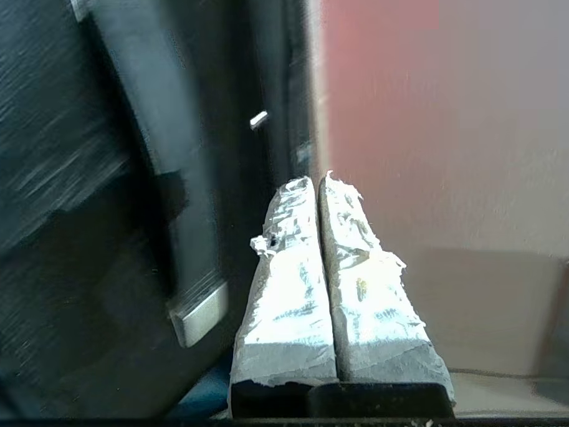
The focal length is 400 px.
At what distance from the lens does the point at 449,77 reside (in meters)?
0.359

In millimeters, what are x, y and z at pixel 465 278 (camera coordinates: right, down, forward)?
(202, 72, 448)

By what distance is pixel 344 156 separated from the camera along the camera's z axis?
468 millimetres

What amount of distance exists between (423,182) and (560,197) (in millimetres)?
121

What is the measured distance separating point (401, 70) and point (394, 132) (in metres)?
0.062

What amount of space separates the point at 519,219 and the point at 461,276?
99mm

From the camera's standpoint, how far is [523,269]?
40.4cm

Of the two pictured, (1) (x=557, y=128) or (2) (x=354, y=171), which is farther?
(2) (x=354, y=171)

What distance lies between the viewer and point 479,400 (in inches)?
19.05

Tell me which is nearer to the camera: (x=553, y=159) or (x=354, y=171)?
(x=553, y=159)

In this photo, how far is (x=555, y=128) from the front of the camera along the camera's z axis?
329mm

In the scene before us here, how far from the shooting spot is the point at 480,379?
0.501 meters

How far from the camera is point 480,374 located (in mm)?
501

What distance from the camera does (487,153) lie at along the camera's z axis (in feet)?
1.216

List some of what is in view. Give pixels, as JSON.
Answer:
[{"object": "case", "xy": [5, 146]}]

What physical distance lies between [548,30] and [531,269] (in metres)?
0.221

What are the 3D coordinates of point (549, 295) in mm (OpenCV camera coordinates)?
(264, 82, 400)
